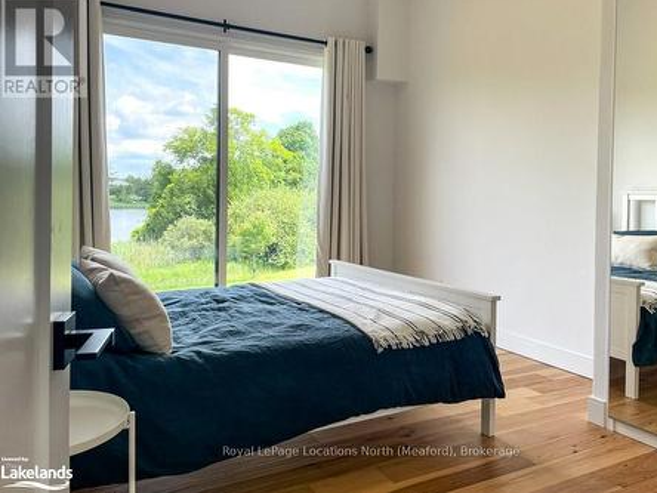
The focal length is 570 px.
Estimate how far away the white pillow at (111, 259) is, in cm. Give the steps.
Edge pixels: (80, 253), (134, 272)
Physical span: about 23.3 cm
Span in pixels = sqrt((134 - 80)^2 + (272 - 253)^2) = 57 px
Distance = focal length * physical span / span in pixels = 570 * 23.3 / 57 = 233.0 cm
